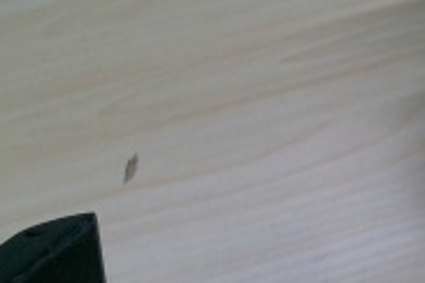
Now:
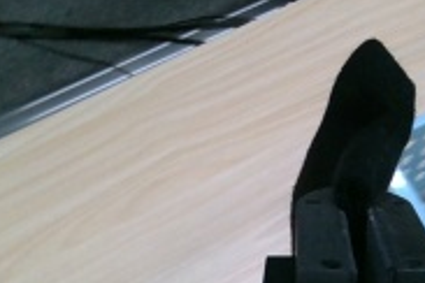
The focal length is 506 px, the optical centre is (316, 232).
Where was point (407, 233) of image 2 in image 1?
on the gripper
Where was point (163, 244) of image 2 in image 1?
[165, 50]
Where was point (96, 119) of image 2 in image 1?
out of view
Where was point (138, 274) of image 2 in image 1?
[125, 76]
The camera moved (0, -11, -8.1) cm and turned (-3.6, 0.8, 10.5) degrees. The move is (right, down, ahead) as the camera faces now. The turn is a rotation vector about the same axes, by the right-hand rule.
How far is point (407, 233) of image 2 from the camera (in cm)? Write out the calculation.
Match in image 1: it moves with the camera, so can't triangulate
Estimated depth ~ 9.7 cm
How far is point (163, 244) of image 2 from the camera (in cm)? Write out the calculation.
Match in image 1: (165, 50)
Lens distortion: small
Without the rotation = (165, 50) rotated by (3.6, -0.8, -10.5) degrees = (119, 45)
Shift in y = 45 - 244 = -199 px
Pixels from centre = 45 - 232 = -187 px
Depth = (focal length * move down - pixels from centre * move ahead) / shift = (506 * (-11) - (-187) * (-8.1)) / (-199) = (-5566 - 1514.7) / (-199) = -7080.7 / (-199) = 35.6 cm
